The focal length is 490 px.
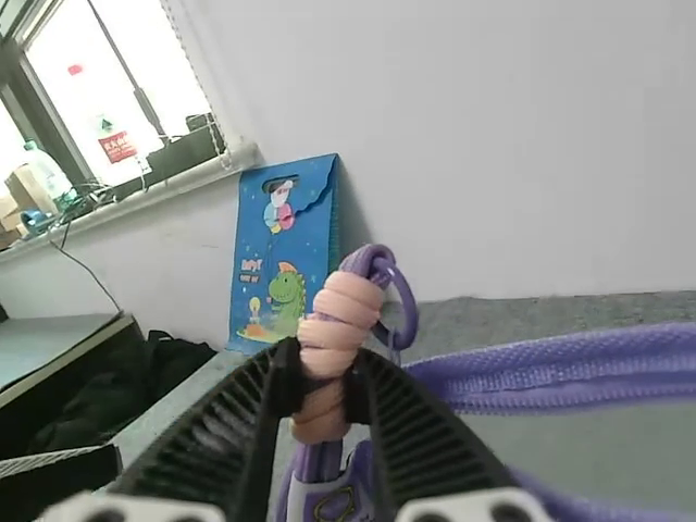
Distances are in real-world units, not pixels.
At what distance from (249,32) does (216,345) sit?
638mm

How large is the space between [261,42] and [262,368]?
57.7 centimetres

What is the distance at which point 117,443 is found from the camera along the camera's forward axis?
634 millimetres

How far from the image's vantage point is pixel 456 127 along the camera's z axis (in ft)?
1.664

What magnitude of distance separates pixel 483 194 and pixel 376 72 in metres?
0.174

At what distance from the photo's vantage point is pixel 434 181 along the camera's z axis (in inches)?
21.72

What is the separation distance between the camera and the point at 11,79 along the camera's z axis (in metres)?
1.213

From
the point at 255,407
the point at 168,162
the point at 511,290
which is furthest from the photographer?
the point at 168,162

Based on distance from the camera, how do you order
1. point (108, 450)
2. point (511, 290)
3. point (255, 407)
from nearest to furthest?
point (255, 407)
point (108, 450)
point (511, 290)

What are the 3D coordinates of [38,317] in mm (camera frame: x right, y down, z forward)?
(-1116, 193, 1713)

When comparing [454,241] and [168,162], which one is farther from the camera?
[168,162]

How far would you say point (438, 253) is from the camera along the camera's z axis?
0.596m

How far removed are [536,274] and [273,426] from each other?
48.0 centimetres

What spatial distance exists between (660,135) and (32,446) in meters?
1.167

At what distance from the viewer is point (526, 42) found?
1.423 ft

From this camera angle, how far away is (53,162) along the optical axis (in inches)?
52.06

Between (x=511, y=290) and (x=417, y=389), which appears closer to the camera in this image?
(x=417, y=389)

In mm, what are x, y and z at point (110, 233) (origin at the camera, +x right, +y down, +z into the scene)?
(-537, -61, 1063)

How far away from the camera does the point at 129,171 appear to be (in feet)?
3.138

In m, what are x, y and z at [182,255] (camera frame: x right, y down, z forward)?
(-0.335, -0.012, 0.930)

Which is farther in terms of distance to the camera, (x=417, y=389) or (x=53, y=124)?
(x=53, y=124)

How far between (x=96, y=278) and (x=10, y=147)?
55.0 cm

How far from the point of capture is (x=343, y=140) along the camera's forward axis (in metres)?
0.598
